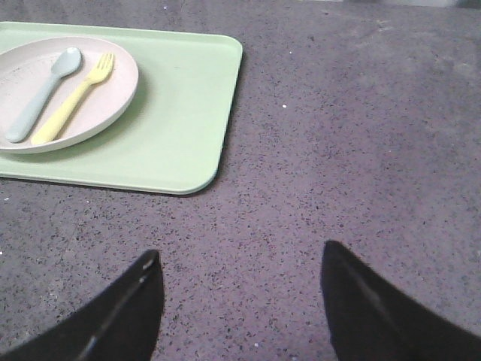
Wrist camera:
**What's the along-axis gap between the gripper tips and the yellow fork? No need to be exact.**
About 30 centimeters, forward only.

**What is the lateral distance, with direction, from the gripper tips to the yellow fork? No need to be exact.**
About 21 centimeters left.

